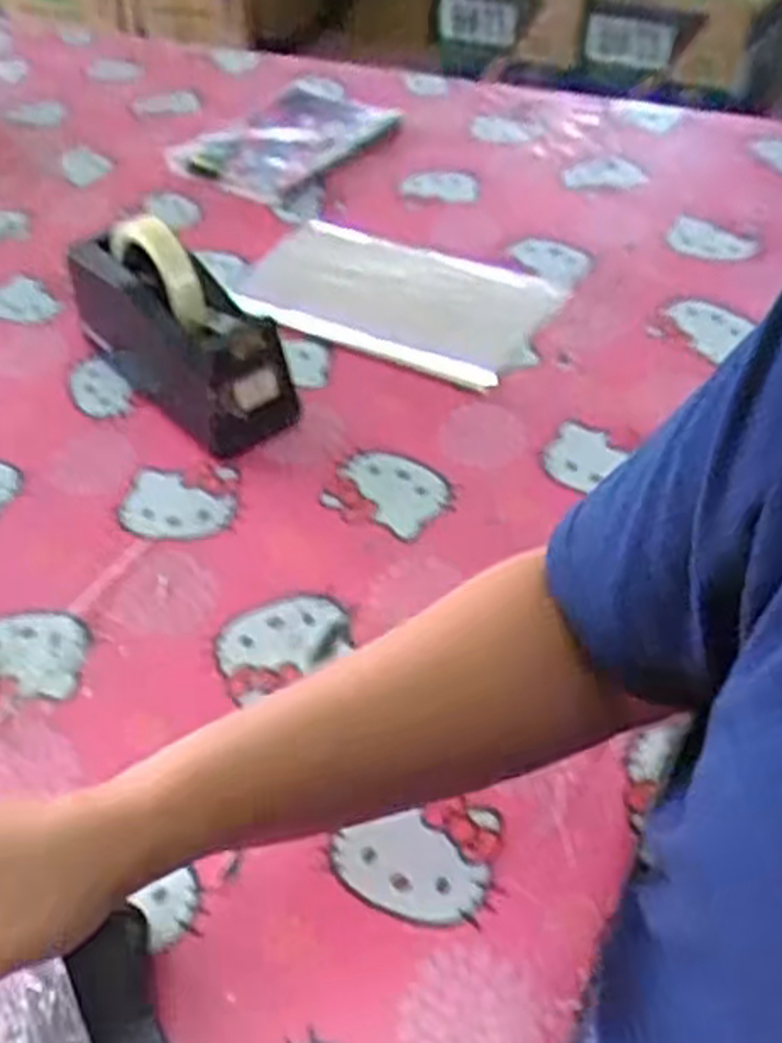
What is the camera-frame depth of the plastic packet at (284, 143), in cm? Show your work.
Edge pixels: (167, 159), (402, 116)
Physical span parallel to the image plane ≈ 25.5 cm
Span in pixels = √((402 − 167)² + (159 − 116)²) = 239 px
Focal length ≈ 1010 px
Depth = focal length × physical span / span in pixels = 1010 × 25.5 / 239 = 107.8 cm
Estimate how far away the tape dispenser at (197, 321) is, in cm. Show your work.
Edge pixels: (77, 242), (285, 431)
Physical span parallel to the image plane ≈ 20.9 cm
Span in pixels = √((285 − 77)² + (431 − 242)²) = 281 px
Depth = focal length × physical span / span in pixels = 1010 × 20.9 / 281 = 75.1 cm
